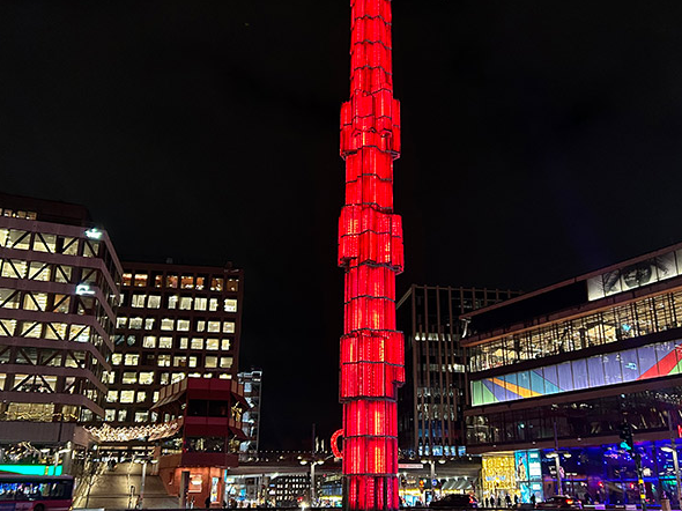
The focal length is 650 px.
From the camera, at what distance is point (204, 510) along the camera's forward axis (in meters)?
59.0

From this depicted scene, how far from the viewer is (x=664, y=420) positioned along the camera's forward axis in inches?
2436

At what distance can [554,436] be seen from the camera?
7161 cm

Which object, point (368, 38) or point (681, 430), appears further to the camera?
point (368, 38)

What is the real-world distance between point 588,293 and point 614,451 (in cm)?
1803

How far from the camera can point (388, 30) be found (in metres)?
59.1

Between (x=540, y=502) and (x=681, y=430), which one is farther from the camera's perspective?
(x=540, y=502)

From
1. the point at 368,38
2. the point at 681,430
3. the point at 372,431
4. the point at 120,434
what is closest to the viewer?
the point at 681,430

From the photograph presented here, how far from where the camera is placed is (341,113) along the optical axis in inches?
2238

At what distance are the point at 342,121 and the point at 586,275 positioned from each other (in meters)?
38.4

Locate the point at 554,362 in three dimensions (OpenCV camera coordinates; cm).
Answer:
(2495, 1247, 7519)

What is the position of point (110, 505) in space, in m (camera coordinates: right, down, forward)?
(-23.82, 25.89, 68.62)

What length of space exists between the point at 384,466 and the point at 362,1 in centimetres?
4008

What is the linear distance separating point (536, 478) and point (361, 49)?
51657 mm

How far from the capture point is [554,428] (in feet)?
231

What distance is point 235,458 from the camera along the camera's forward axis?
3047 inches

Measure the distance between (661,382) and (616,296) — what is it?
36.1ft

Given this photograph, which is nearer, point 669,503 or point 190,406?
point 669,503

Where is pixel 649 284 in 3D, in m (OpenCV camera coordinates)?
(32.43, 3.08, 67.23)

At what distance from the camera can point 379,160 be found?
53.8m

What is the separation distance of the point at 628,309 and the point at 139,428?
53.8m

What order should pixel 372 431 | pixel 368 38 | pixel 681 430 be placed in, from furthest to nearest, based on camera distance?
pixel 368 38 > pixel 372 431 > pixel 681 430

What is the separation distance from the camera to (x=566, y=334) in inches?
2993
